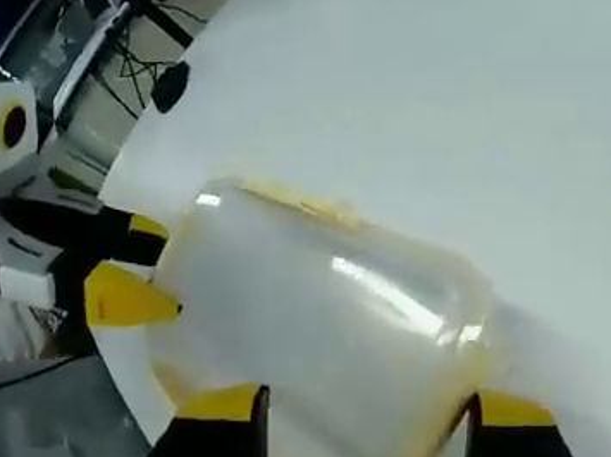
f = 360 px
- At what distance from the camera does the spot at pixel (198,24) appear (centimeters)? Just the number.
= 268.9
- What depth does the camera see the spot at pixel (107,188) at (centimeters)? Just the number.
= 52.8
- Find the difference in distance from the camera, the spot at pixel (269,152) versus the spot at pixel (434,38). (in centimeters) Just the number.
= 5.5
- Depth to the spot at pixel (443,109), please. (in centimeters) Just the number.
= 22.2
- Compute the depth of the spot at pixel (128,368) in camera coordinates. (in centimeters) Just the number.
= 32.0
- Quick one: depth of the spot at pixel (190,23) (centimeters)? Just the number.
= 280.5
